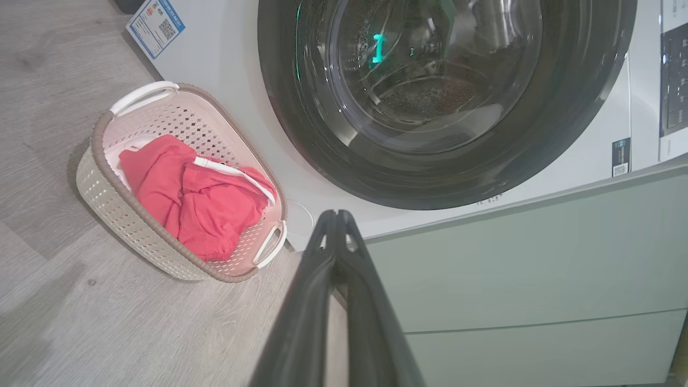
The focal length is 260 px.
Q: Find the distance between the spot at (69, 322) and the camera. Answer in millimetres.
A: 331 millimetres.
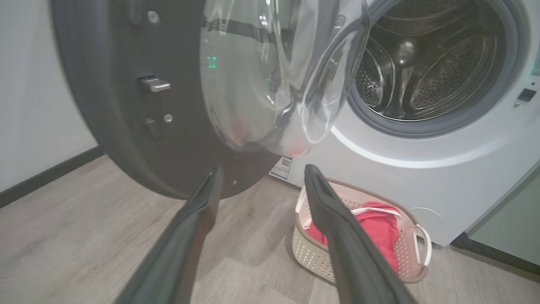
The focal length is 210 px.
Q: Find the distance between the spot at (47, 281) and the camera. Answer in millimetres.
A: 446 millimetres.
